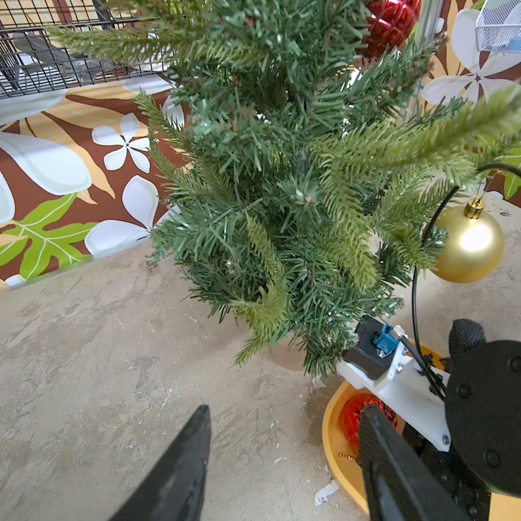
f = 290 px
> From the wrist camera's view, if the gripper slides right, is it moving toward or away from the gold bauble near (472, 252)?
toward
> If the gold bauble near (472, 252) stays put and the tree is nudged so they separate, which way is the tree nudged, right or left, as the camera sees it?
left
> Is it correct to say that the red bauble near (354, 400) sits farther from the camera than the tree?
yes
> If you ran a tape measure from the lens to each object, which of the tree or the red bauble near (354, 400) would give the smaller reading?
the tree
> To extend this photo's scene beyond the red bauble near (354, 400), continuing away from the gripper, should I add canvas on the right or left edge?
right
